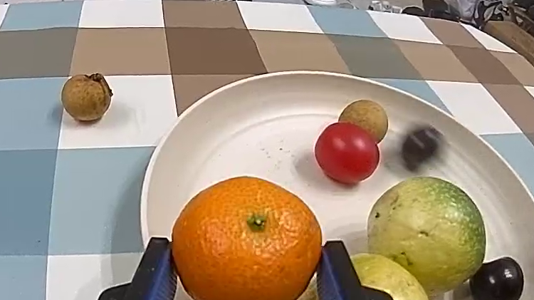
**Question:** Ignore everything else; how wide is the red tomato at pixel (347, 155)?
(A) 0.8 inches (B) 1.3 inches (C) 0.5 inches
**Answer:** B

**Question:** Please compare the green fruit at pixel (426, 223) and the red tomato at pixel (347, 155) and say which is nearer to the camera.
(A) the red tomato (B) the green fruit
**Answer:** B

